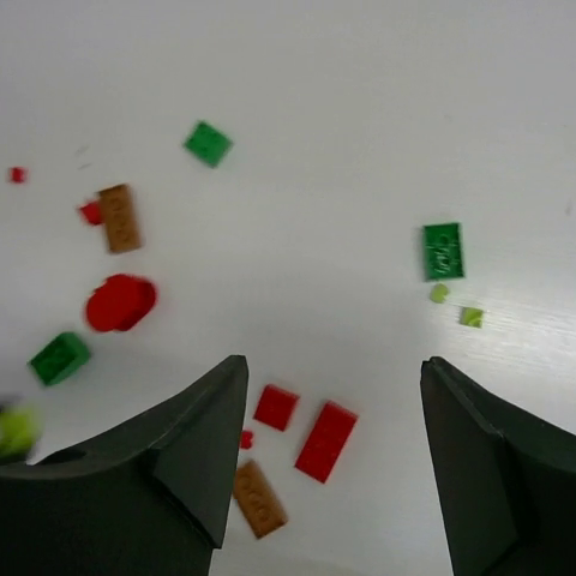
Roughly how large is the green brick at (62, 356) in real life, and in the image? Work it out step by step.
Physical size ≈ 5.4 cm
Edge pixels: (39, 377), (81, 340)
Size in pixels = sqrt((81 - 39)^2 + (377 - 340)^2) = 56 px
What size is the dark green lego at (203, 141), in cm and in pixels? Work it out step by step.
Physical size ≈ 3.5 cm
Edge pixels: (192, 133), (223, 155)
Size in pixels = sqrt((223 - 192)^2 + (155 - 133)^2) = 38 px
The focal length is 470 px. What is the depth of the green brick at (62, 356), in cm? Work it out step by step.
Depth = focal length * physical size / size in pixels = 470 * 5.4 / 56 = 45.3 cm
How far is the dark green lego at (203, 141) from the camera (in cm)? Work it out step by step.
Depth = focal length * physical size / size in pixels = 470 * 3.5 / 38 = 43.3 cm
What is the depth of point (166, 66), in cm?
46.7
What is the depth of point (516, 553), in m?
0.07
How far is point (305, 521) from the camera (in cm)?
42.6
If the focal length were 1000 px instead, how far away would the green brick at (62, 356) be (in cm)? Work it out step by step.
Depth = focal length * physical size / size in pixels = 1000 * 5.4 / 56 = 96.4 cm
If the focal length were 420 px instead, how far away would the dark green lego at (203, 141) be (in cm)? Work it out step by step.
Depth = focal length * physical size / size in pixels = 420 * 3.5 / 38 = 38.7 cm
